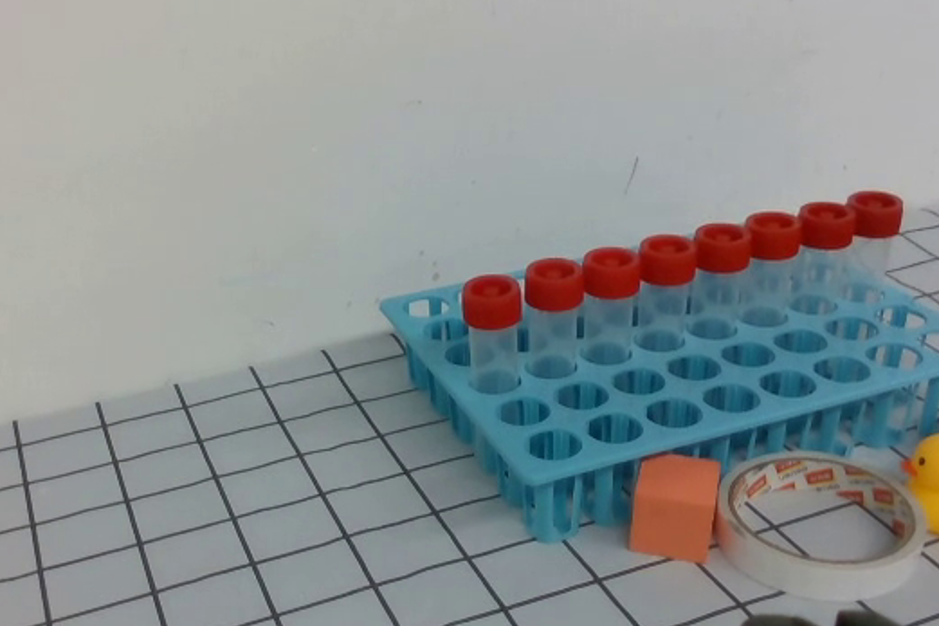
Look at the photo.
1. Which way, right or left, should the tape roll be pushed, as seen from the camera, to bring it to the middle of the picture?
left
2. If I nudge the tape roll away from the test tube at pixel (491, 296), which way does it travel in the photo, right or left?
right
